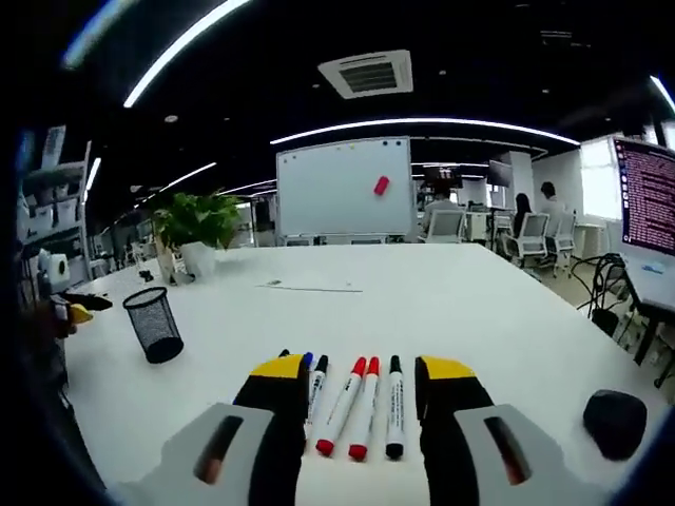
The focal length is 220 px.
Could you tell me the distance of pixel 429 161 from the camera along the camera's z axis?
15.814 feet

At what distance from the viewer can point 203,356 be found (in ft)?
0.828

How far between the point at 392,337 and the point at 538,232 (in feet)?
9.875

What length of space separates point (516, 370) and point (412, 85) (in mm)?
3589

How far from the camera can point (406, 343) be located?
287 millimetres

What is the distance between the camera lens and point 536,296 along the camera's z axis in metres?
0.347

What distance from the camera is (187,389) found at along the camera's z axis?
0.178 meters

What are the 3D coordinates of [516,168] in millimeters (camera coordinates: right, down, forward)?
(3895, -2080, 3946)

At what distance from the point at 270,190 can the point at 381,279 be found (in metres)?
4.907

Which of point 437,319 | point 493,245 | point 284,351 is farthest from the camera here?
point 493,245

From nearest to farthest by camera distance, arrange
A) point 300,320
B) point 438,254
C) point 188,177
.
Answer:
point 300,320, point 438,254, point 188,177

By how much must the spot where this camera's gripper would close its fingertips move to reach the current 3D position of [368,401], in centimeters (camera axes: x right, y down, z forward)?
(0.4, 8.6, 5.4)

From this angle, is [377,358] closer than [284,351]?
Yes

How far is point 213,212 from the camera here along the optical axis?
0.679 meters

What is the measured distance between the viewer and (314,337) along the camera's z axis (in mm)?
320

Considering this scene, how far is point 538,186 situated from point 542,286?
5373 millimetres

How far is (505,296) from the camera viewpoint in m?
0.378

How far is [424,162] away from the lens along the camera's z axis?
4846 millimetres

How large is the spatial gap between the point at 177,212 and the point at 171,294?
1.027ft

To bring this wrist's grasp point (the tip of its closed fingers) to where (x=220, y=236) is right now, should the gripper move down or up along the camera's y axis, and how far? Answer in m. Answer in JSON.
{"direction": "up", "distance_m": 0.126}

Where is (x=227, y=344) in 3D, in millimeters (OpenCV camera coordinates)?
(-201, 143, 295)

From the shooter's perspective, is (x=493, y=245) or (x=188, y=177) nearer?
(x=493, y=245)

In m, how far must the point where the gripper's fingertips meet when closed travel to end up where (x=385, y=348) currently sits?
0.173

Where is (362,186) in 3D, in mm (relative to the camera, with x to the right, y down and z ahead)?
(59, -439, 1364)

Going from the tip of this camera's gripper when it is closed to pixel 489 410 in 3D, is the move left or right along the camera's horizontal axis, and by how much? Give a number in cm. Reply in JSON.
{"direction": "right", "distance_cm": 3.5}

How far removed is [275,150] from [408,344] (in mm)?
5348

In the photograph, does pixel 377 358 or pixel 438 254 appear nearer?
pixel 377 358
